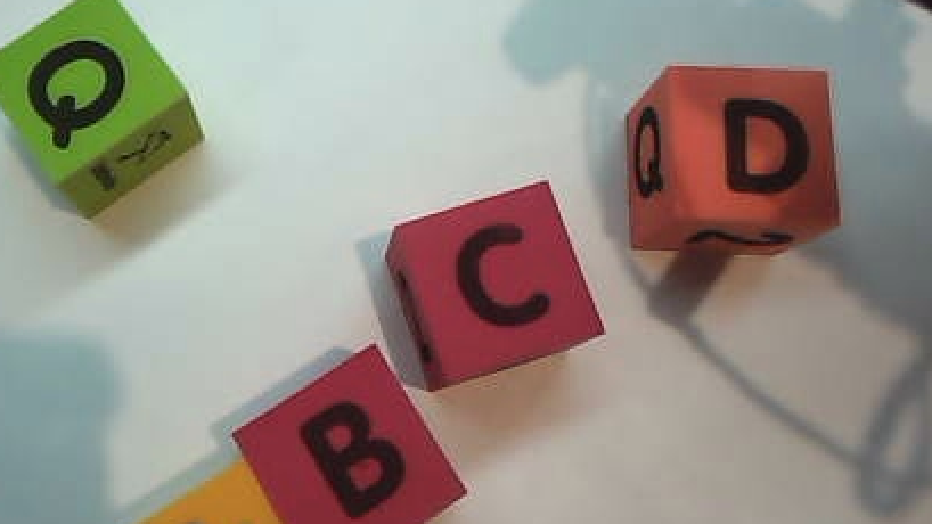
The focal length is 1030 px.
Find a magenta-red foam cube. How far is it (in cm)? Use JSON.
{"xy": [495, 299], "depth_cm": 31.4}
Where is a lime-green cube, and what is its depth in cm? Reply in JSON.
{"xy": [101, 112], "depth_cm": 33.4}
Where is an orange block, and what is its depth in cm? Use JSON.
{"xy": [730, 146], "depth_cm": 32.6}
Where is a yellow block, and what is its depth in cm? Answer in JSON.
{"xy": [229, 504], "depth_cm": 29.9}
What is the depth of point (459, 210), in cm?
32.3
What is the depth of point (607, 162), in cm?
37.8
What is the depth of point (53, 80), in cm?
33.7
